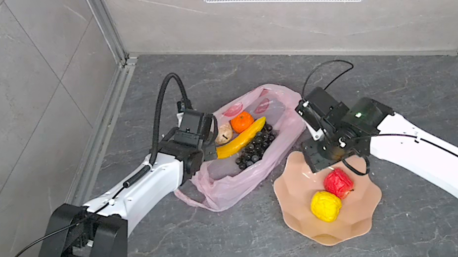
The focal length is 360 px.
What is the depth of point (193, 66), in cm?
120.4
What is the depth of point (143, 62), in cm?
122.2
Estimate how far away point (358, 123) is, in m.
0.559
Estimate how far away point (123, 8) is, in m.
1.122
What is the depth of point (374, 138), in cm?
54.1
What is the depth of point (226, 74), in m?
1.180
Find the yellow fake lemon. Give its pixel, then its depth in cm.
(324, 203), 83.8 cm
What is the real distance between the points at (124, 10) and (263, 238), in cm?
79.7
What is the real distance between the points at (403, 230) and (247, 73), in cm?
64.4
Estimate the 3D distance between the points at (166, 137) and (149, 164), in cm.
14.6
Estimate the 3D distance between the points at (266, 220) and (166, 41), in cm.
69.5
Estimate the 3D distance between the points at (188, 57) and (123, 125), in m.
0.311
